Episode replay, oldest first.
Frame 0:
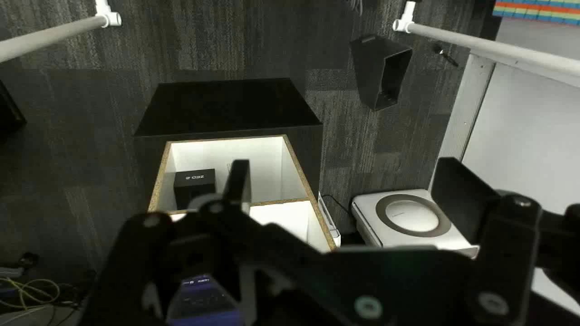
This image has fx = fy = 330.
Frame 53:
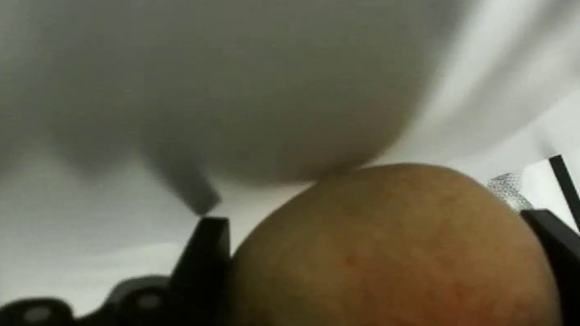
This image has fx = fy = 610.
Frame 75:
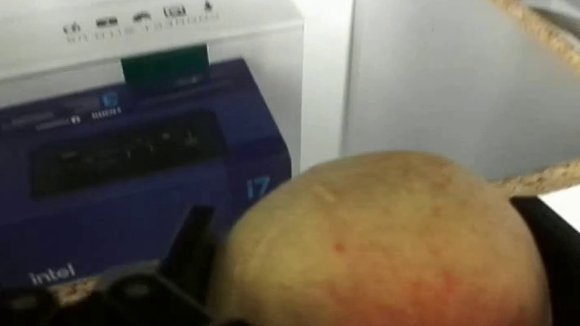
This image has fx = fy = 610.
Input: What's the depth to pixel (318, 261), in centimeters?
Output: 12 cm
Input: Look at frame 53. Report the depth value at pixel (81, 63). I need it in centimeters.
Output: 9 cm
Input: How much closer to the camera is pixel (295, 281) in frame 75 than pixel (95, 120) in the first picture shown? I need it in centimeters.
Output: 110 cm
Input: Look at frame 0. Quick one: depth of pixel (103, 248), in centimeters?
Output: 148 cm
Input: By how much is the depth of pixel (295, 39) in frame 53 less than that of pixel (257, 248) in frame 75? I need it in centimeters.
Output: 2 cm
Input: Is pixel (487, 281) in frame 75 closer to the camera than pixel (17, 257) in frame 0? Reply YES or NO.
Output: YES
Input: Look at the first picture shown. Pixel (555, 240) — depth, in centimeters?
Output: 11 cm
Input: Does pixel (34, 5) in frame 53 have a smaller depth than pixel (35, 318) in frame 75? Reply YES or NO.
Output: YES
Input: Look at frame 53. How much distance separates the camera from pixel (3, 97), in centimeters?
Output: 9 cm
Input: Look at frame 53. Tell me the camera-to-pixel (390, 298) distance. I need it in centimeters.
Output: 11 cm
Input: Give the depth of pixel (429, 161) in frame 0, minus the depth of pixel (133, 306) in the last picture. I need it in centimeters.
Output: 150 cm
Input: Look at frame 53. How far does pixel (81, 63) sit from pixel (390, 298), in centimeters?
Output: 7 cm
